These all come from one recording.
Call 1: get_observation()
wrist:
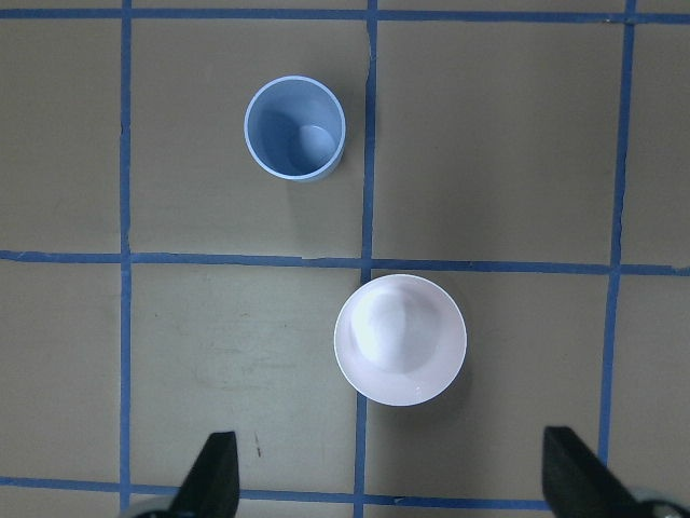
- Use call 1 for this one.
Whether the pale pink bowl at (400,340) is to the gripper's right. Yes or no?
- Yes
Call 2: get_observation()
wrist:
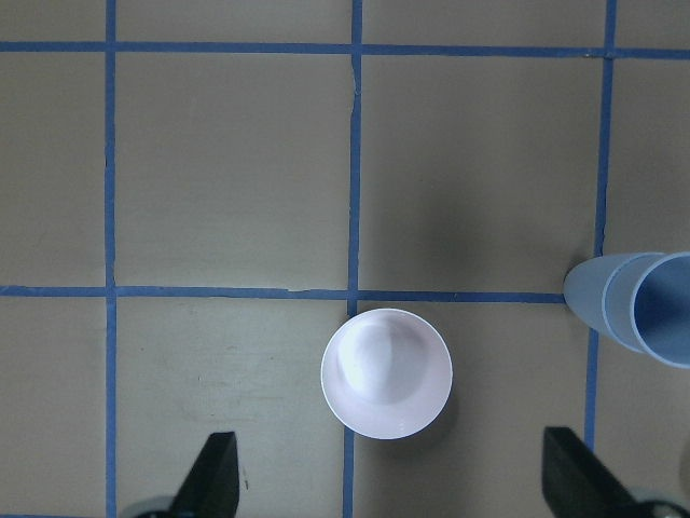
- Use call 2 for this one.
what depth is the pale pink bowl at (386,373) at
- ~48.5 centimetres
